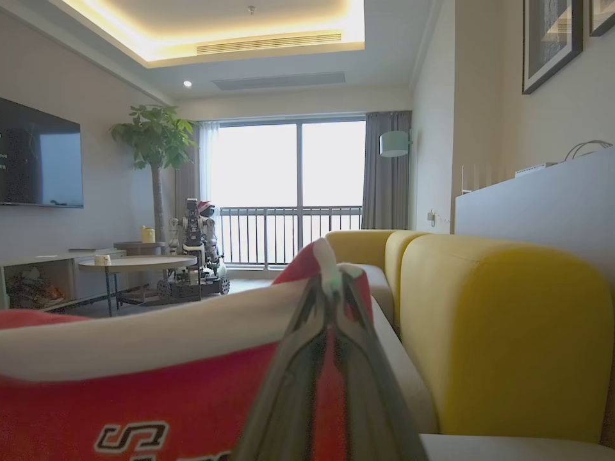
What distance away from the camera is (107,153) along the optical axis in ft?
10.588

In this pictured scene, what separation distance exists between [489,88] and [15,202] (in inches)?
125.92

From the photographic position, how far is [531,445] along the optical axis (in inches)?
18.02

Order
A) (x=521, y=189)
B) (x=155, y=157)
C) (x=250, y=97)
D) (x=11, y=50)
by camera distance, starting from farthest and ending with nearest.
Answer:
(x=250, y=97)
(x=155, y=157)
(x=11, y=50)
(x=521, y=189)

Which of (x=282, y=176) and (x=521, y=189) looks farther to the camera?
(x=282, y=176)

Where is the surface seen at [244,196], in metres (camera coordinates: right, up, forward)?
(-0.859, 0.463, 4.451)

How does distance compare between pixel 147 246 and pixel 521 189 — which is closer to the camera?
pixel 521 189

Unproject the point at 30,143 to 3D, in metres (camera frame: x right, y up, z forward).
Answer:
(-2.031, 0.636, 2.424)

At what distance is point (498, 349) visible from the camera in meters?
0.584

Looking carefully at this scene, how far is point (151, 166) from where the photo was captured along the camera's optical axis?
362.2cm

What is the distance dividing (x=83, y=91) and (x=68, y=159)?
726mm

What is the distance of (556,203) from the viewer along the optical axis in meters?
0.789

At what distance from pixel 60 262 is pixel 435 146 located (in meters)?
2.920

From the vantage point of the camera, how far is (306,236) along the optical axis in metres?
4.223

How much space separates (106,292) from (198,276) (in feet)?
2.421

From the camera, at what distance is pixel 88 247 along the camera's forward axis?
2.882m

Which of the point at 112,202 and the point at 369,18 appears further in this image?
the point at 112,202

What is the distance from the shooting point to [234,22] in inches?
120.26

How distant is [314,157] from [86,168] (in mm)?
2478

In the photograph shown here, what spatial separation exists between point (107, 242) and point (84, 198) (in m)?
0.438

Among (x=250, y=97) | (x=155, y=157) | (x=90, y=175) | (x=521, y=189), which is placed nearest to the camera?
(x=521, y=189)

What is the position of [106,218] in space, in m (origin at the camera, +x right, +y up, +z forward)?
(-1.915, 0.114, 3.129)

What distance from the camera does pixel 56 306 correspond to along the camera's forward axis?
227.9cm
